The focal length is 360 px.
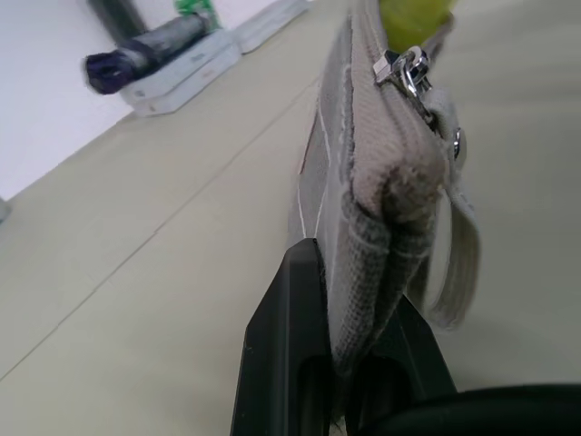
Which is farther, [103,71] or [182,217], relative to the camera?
[103,71]

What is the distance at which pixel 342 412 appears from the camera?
0.06 meters

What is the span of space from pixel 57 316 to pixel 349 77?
24.9cm

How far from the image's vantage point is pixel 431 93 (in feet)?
0.23

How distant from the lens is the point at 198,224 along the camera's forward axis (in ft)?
0.83

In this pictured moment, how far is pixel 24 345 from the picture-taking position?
0.746ft

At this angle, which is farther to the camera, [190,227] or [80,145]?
[80,145]

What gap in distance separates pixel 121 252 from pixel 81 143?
387mm

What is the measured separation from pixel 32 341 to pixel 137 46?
42.0 cm

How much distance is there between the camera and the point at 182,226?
260 millimetres

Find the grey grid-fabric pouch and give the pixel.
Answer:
[363, 209]

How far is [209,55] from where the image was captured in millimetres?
541

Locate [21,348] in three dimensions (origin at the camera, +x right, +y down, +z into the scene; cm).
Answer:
(-17.2, 8.3, 22.7)

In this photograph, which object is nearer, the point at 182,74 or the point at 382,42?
the point at 382,42

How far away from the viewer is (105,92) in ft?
1.59

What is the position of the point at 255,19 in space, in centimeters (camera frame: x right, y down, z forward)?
(-6.0, -33.6, 60.0)

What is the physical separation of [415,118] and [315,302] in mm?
37

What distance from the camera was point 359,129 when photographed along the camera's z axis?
6.6 cm
